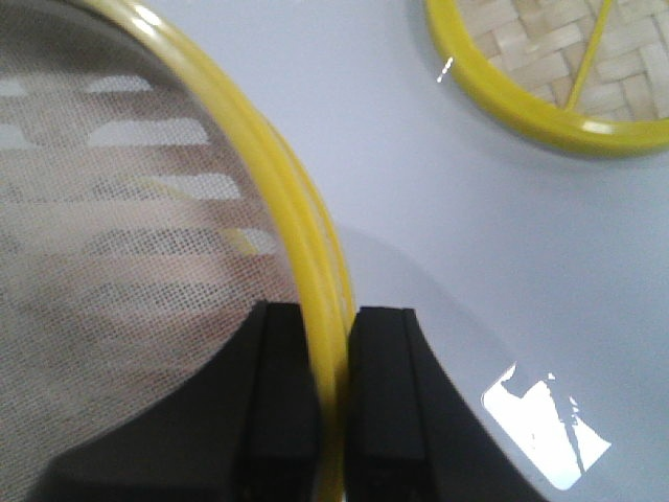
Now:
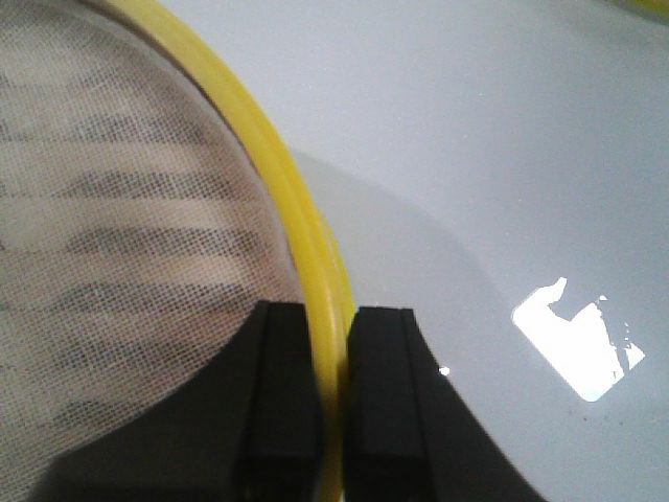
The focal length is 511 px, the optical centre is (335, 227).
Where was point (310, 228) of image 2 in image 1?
moved
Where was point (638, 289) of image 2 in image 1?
[579, 370]
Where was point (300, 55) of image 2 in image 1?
hidden
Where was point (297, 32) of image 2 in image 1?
hidden
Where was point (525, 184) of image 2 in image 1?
[483, 279]
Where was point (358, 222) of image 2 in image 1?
hidden
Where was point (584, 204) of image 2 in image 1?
[532, 297]
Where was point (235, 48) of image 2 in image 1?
hidden
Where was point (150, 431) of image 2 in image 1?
on the gripper
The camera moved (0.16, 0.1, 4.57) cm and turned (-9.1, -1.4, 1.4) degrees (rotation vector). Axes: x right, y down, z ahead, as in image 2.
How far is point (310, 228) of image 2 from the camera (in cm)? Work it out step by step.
Match in image 1: it moved, so can't triangulate
Depth by eye ≈ 10.0 cm
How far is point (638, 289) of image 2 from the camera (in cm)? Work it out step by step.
Match in image 1: (579, 370)
Lens distortion: small
Without the rotation = (579, 370) rotated by (9.1, 1.4, -1.4) degrees = (589, 281)
Disparity in x = 589 - 638 = -49 px
Pixels from centre = 589 - 335 = 254 px
Depth = (focal length × move right - pixels from centre × move ahead) / disparity = (511 × 0.16 - 254 × 4.57) / (-49) = (81.76 - 1160.78) / (-49) = -1079.02 / (-49) = 22.0 cm
